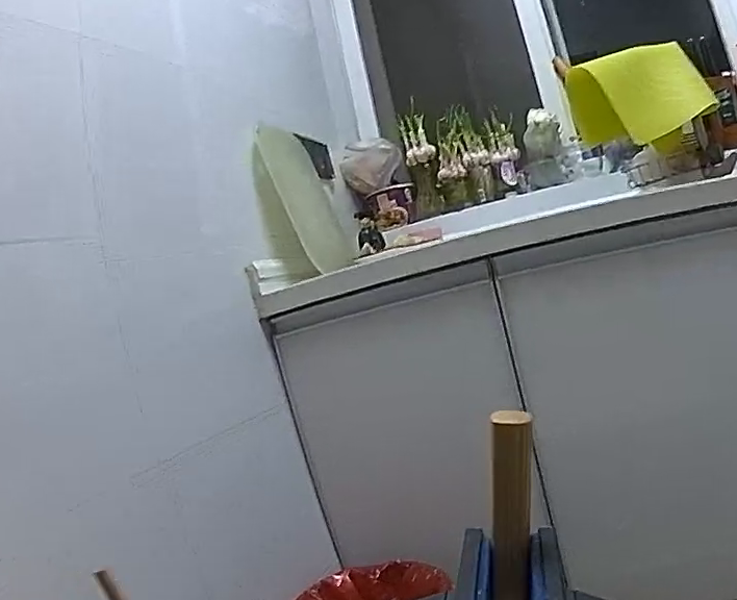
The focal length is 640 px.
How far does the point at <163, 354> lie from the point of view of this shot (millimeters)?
841 millimeters
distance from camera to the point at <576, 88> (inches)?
44.6 inches
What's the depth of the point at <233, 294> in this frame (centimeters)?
103.0 centimeters
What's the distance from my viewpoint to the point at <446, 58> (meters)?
1.648 meters
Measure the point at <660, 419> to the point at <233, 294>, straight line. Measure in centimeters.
69.4 centimeters
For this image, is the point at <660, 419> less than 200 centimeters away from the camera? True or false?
True
